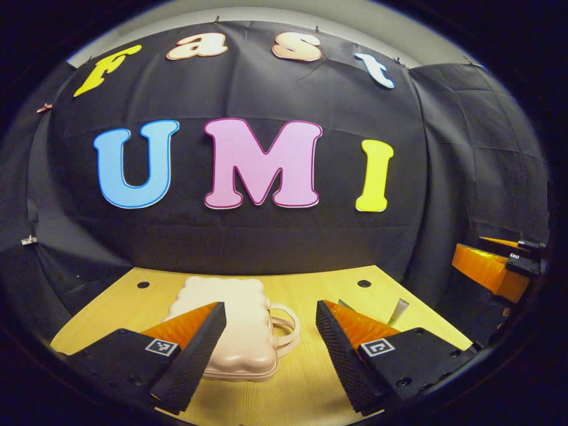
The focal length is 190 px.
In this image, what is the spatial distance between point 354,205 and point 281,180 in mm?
291

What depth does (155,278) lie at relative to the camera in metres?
0.58

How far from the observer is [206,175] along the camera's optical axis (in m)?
0.54

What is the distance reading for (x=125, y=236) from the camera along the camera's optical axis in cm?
55.3

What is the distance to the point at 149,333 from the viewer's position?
0.07 meters

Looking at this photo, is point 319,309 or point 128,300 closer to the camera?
point 319,309

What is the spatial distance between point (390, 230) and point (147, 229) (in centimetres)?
98.9

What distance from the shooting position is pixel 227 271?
66.4 centimetres

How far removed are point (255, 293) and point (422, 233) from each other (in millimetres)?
835

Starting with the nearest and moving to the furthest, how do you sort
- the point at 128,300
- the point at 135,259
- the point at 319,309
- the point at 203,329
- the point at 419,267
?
1. the point at 203,329
2. the point at 319,309
3. the point at 128,300
4. the point at 135,259
5. the point at 419,267

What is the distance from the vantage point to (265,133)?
533mm

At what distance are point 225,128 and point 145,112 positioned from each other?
12.62 inches

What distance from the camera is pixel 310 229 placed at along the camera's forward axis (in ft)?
2.20

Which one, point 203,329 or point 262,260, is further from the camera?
point 262,260

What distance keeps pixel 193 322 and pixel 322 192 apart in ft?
1.95

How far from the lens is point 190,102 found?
462mm

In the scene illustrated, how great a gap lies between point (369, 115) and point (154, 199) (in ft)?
2.75

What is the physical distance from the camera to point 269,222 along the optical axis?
637mm

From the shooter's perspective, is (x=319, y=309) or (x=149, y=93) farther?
(x=149, y=93)

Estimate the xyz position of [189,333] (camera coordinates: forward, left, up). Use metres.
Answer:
(0.084, 0.057, -0.085)

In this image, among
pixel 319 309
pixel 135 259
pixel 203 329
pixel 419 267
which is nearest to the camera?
pixel 203 329

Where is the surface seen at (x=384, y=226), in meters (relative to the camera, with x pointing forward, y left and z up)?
(0.725, -0.428, -0.062)

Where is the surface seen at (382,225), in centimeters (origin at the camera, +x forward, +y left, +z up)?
(72.3, -41.7, -5.6)
